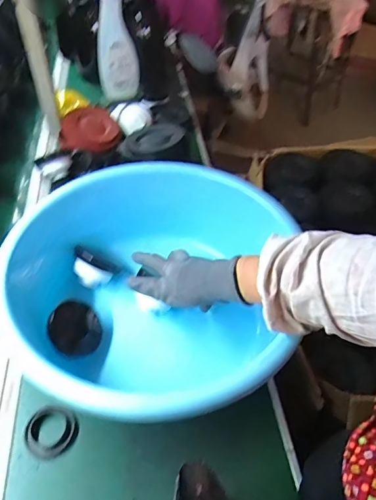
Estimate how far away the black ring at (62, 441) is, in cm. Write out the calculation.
Edge pixels: (24, 433), (78, 433)
Real size ≈ 6.4 cm
Size in pixels = 78 - 24 = 54 px
Focal length ≈ 400 px
Distance from the camera = focal length × real size / size in pixels = 400 × 6.4 / 54 = 47.4 cm
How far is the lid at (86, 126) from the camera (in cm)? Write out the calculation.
Edge pixels: (59, 131), (122, 131)
Real size ≈ 13.3 cm
Size in pixels = 122 - 59 = 63 px
Distance from the camera = focal length × real size / size in pixels = 400 × 13.3 / 63 = 84.4 cm
